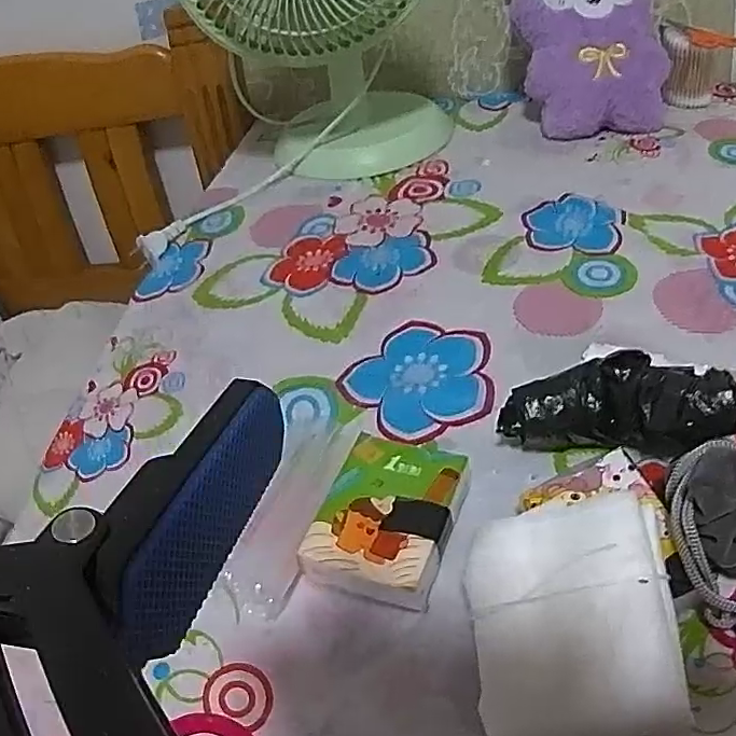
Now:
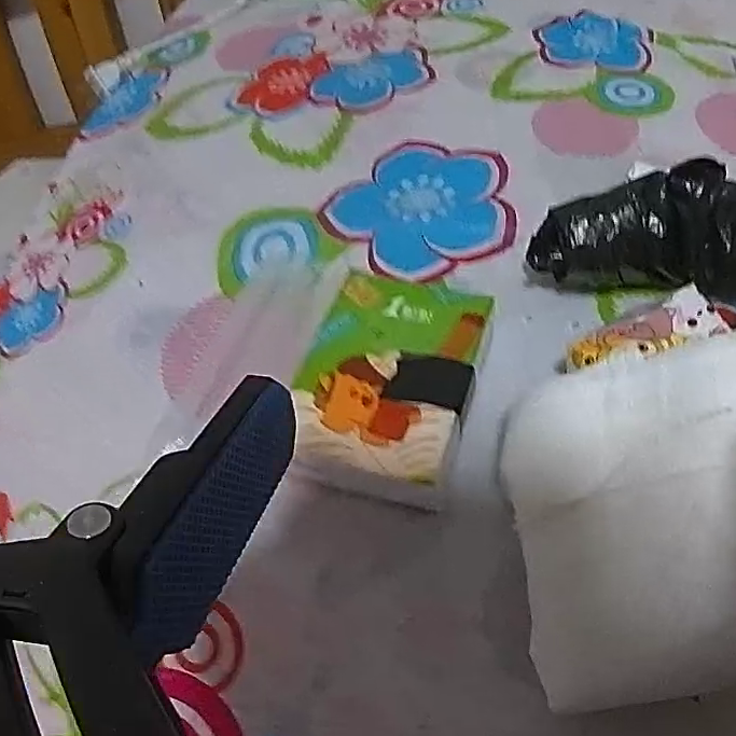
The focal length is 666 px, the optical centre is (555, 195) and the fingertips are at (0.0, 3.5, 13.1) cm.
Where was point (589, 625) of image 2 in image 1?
[518, 692]
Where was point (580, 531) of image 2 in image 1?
[513, 626]
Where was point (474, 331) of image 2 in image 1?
[451, 482]
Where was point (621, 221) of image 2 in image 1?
[565, 400]
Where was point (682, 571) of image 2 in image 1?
[582, 657]
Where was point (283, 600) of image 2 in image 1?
[302, 670]
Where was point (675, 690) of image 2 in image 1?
out of view
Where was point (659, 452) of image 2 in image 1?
[568, 573]
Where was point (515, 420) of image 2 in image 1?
[474, 547]
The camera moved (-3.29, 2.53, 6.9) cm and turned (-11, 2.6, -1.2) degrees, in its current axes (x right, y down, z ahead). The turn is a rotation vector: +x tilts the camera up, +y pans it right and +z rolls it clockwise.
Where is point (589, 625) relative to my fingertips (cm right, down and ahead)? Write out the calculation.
Same point in image 1: (518, 692)
Lens distortion: too large to triangulate
Estimated depth ≈ 13.2 cm
Right of the camera ≈ 0.8 cm
Down from the camera ≈ 10.0 cm
Offset = (right, down, depth) - fingertips = (0.8, 10.0, 13.2) - (0.0, 3.5, 13.1) = (0.8, 6.5, 0.1) cm
Between the fingers? no
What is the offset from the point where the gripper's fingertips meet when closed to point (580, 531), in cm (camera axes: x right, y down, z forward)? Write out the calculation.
Same point in image 1: (513, 626)
Lens distortion: too large to triangulate
Estimated depth ≈ 14.3 cm
Right of the camera ≈ 0.6 cm
Down from the camera ≈ 7.9 cm
Offset = (right, down, depth) - fingertips = (0.6, 7.9, 14.3) - (0.0, 3.5, 13.1) = (0.6, 4.4, 1.2) cm
Between the fingers? no
